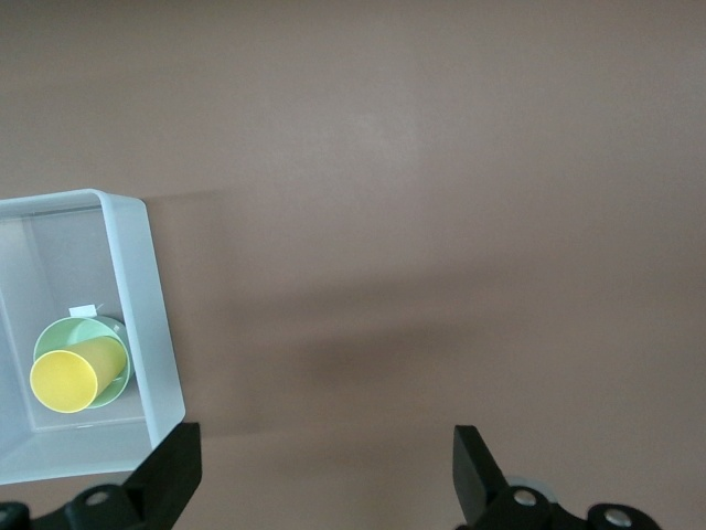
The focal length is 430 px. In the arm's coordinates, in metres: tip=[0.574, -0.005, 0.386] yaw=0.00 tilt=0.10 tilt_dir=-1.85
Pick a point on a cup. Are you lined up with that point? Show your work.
Cup: pixel (72, 374)
Spot straight below the gripper: (357, 260)
Gap right in the image ~ -0.314 m
Gap up in the image ~ -0.103 m
Image right, in the arm's axes = (cos(yaw), sin(yaw)) = (cos(0.00), sin(0.00)) = (1.000, 0.000)
Image up, in the arm's axes = (-sin(yaw), cos(yaw)) = (0.000, 1.000)
Move = gap right * image right + gap up * image up = -0.314 * (1.000, 0.000) + (-0.103) * (0.000, 1.000) = (-0.314, -0.103) m
Target = tip + move = (0.574, -0.005) + (-0.314, -0.103) = (0.260, -0.108) m
Distance to move = sqrt((-0.314)**2 + (-0.103)**2) = 0.330 m
Lined up (within 0.02 m)? 0.330 >= 0.02, so no
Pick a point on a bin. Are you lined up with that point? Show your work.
Bin: pixel (137, 299)
Spot straight below the gripper: (357, 260)
Gap right in the image ~ -0.253 m
Gap up in the image ~ -0.029 m
Image right, in the arm's axes = (cos(yaw), sin(yaw)) = (cos(0.00), sin(0.00)) = (1.000, 0.000)
Image up, in the arm's axes = (-sin(yaw), cos(yaw)) = (0.000, 1.000)
Move = gap right * image right + gap up * image up = -0.253 * (1.000, 0.000) + (-0.029) * (0.000, 1.000) = (-0.253, -0.029) m
Target = tip + move = (0.574, -0.005) + (-0.253, -0.029) = (0.321, -0.034) m
Distance to move = sqrt((-0.253)**2 + (-0.029)**2) = 0.255 m
Lined up (within 0.02 m)? 0.255 >= 0.02, so no
